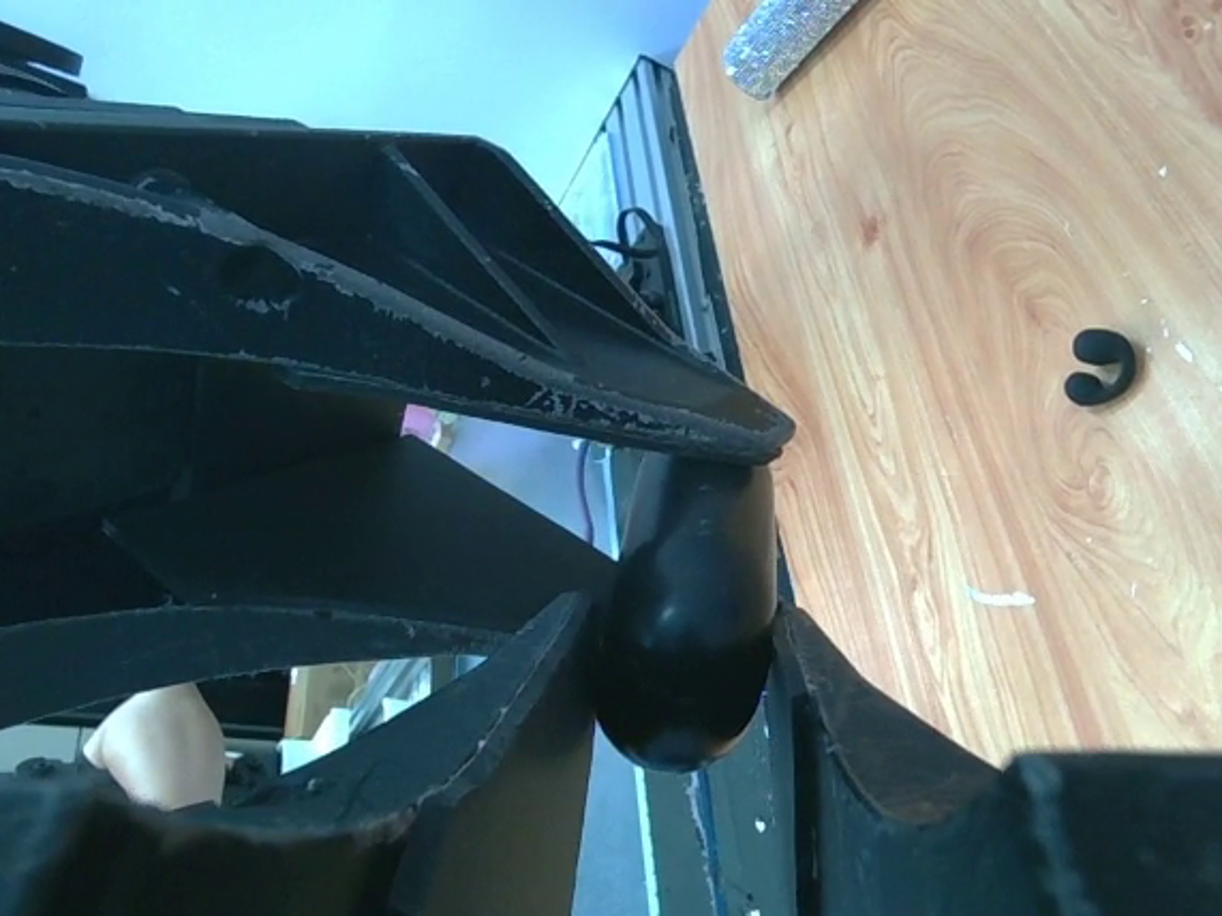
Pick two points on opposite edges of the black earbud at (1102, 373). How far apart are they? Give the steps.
Actual size ≈ 2.6 cm
Opposite edges: (1096, 406), (1110, 330)
Apparent size = √((1110 - 1096)² + (406 - 330)²) = 77 px
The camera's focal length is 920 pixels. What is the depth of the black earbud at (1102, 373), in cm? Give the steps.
Distance = focal length × actual size / apparent size = 920 × 2.6 / 77 = 31.1 cm
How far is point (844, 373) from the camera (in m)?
0.452
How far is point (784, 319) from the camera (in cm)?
51.3
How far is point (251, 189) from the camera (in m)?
0.131
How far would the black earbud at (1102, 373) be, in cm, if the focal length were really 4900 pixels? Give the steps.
Distance = focal length × actual size / apparent size = 4900 × 2.6 / 77 = 165.5 cm
